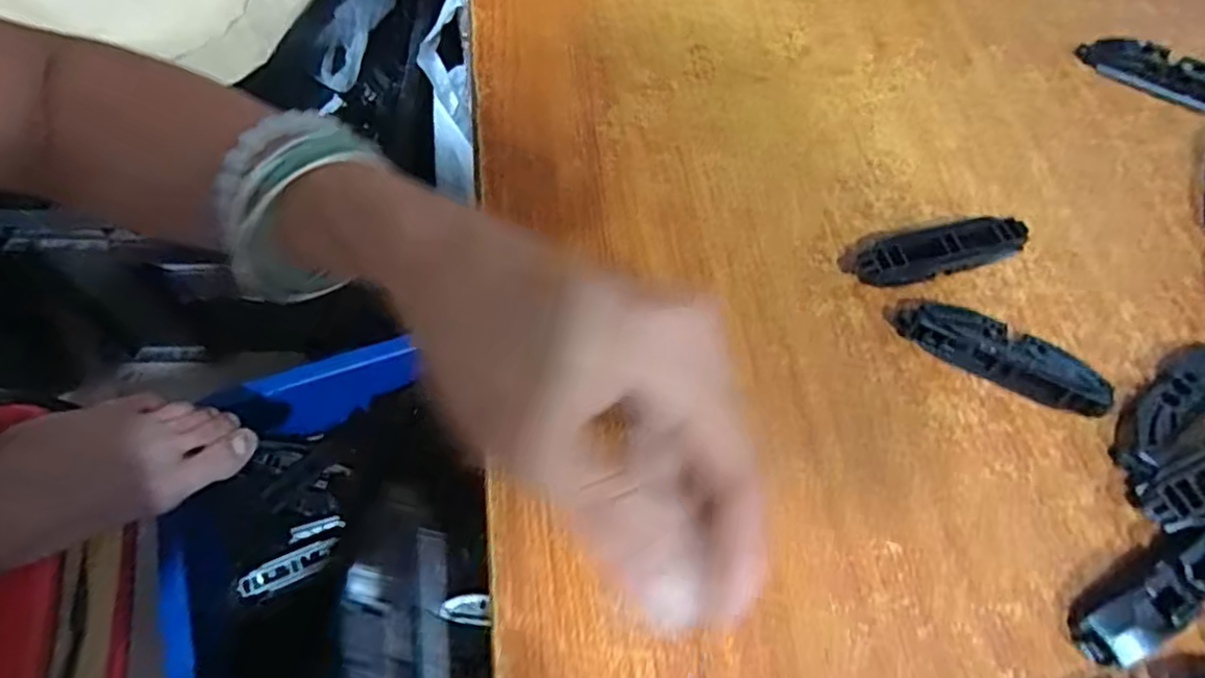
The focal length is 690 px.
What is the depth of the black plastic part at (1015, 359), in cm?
27.1
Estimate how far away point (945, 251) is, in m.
0.284
